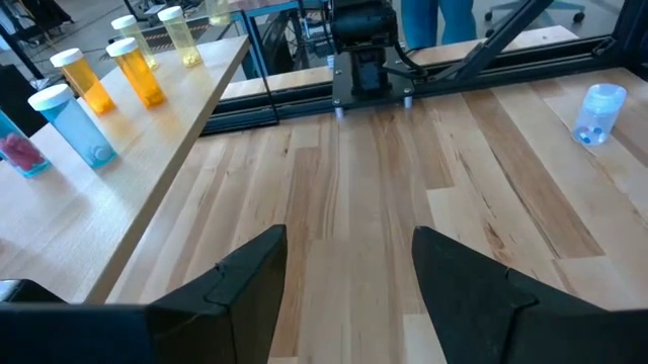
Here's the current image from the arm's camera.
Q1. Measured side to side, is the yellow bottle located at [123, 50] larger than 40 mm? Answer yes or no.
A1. no

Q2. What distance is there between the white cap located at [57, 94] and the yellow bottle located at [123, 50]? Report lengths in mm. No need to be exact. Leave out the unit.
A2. 90

